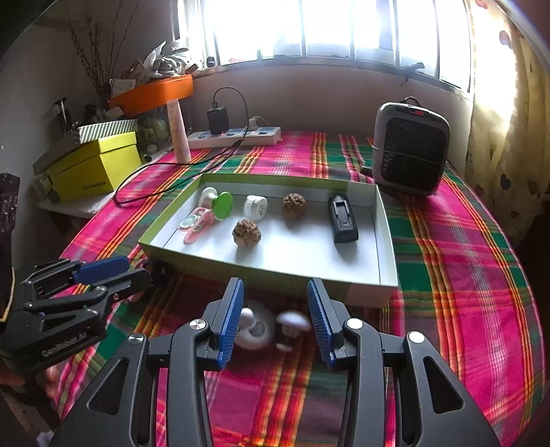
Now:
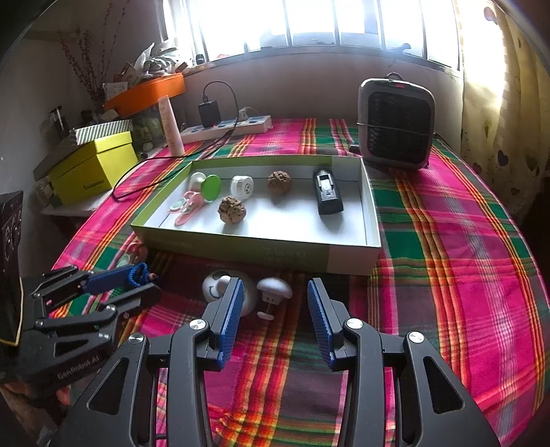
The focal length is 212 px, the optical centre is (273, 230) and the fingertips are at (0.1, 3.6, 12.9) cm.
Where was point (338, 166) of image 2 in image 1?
[352, 192]
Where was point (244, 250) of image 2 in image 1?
[261, 280]
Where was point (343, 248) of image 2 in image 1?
[362, 286]
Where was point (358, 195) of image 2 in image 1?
[371, 222]
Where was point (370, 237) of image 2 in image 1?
[385, 271]
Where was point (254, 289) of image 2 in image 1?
[272, 321]
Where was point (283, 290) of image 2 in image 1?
[303, 324]
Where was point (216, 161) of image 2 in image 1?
[228, 176]
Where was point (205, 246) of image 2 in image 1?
[219, 271]
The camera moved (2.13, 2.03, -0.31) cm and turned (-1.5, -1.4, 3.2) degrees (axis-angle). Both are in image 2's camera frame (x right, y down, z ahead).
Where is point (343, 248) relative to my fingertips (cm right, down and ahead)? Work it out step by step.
Same point in image 1: (362, 286)
Lens distortion: too large to triangulate
Depth ≈ 14.1 cm
Right of the camera = (x − centre x) × depth / focal length = (343 − 273) × 14.1 / 212 = 4.7 cm
Down from the camera = (y − centre y) × depth / focal length = (248 − 230) × 14.1 / 212 = 1.2 cm
From the fingertips = (right, down, depth) − fingertips = (4.7, 1.2, 14.1) − (0.1, 3.6, 12.9) = (4.6, -2.4, 1.2) cm
Would closing now pinch that exact spot? no
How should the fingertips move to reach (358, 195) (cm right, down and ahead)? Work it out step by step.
Same point in image 1: (371, 222)
Lens distortion: too large to triangulate
Depth ≈ 23.3 cm
Right of the camera ≈ 10.0 cm
Down from the camera ≈ -4.2 cm
From the fingertips = (right, down, depth) − fingertips = (10.0, -4.2, 23.3) − (0.1, 3.6, 12.9) = (9.9, -7.8, 10.4) cm
Would closing now pinch that exact spot? no
